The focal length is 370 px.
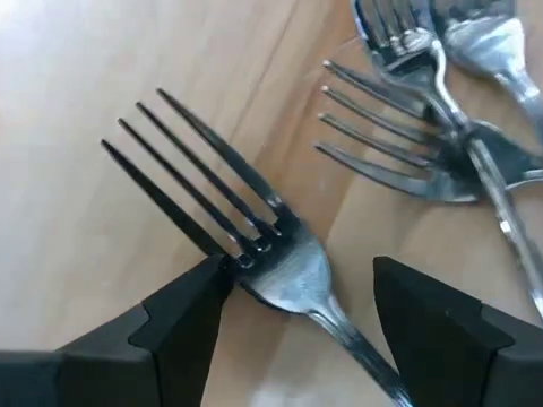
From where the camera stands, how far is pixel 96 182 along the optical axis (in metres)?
0.107

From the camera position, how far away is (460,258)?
0.108 m

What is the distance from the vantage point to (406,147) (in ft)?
0.357

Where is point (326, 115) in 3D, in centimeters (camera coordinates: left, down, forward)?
(-1.6, -2.6, 10.8)

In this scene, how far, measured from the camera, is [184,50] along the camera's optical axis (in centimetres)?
10.8

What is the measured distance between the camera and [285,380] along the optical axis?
10.6 cm

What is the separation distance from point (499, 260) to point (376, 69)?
0.220ft

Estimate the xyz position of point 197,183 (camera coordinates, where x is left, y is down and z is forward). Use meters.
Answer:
(0.022, -0.006, 0.107)

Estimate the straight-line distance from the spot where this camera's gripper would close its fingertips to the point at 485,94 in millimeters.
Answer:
77

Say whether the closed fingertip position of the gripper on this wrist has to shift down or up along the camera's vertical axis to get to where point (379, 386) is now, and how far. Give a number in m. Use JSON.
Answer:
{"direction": "down", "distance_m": 0.033}

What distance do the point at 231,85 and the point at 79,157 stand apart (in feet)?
0.162

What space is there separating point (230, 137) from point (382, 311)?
0.212ft

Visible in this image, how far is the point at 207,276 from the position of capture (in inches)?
3.45

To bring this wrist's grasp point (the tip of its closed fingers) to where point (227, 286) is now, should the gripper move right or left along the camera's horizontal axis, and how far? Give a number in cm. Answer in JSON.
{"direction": "left", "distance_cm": 2.1}

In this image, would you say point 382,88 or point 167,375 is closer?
point 167,375

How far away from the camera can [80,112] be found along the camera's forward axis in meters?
0.107

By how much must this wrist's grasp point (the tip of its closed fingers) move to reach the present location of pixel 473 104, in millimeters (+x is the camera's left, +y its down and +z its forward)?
(-52, -50, 1)

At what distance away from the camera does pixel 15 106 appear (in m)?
0.107

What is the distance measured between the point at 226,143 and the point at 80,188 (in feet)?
0.148

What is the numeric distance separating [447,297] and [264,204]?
2.09 inches

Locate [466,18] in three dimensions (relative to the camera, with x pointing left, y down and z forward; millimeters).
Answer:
(-58, -55, 110)

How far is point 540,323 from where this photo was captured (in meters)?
0.109

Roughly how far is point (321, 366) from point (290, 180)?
5.5cm

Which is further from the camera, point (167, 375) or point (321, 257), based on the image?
point (321, 257)
